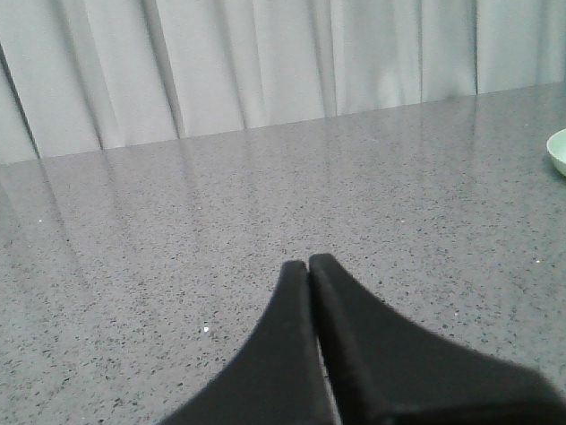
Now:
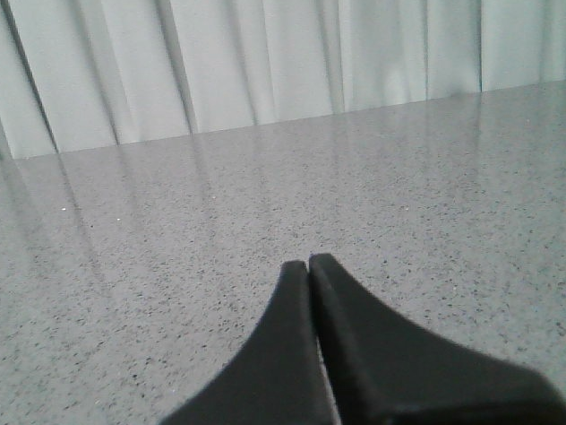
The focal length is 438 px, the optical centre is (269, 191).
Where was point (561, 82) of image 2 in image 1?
[558, 85]
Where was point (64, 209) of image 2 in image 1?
[41, 220]
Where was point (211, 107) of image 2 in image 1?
[199, 110]
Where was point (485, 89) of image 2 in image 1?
[481, 91]
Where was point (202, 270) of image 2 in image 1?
[183, 292]
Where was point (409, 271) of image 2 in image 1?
[407, 294]
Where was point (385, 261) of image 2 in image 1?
[380, 281]
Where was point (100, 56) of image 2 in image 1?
[82, 58]
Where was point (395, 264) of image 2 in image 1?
[391, 286]
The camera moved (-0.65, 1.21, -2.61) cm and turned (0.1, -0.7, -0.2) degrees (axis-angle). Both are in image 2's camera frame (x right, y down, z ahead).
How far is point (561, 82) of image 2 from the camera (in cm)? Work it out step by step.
In image 1: (558, 85)
Lens distortion: small
Without the rotation = (558, 85) rotated by (-0.1, 0.7, 0.2) degrees = (566, 86)
Parallax in x = 566 - 561 = 5 px, too small to triangulate
Depth ≈ 73.1 cm
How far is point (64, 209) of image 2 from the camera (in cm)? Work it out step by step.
In image 1: (41, 220)
Lens distortion: small
Without the rotation = (41, 220) rotated by (-0.1, 0.7, 0.2) degrees = (48, 220)
Parallax in x = 48 - 64 = -16 px
Pixels from centre = 48 - 269 = -221 px
Depth = (focal length × move right - pixels from centre × move ahead) / parallax = (438 × (-0.65) - (-221) × (-2.61)) / (-16) = (-284.7 - 576.81) / (-16) = -861.51 / (-16) = 53.8 cm
